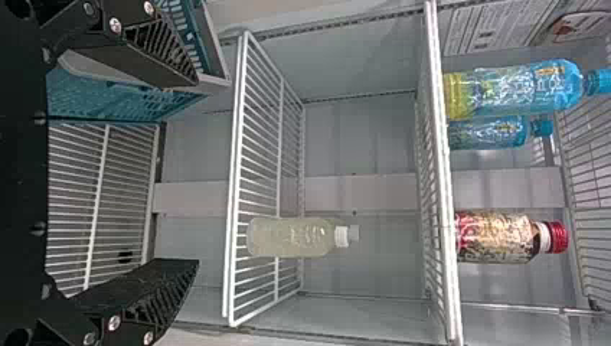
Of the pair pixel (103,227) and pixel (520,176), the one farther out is pixel (103,227).
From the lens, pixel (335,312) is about 56.0 centimetres away.
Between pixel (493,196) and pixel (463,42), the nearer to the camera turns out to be pixel (463,42).
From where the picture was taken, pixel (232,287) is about 43.7 centimetres away.
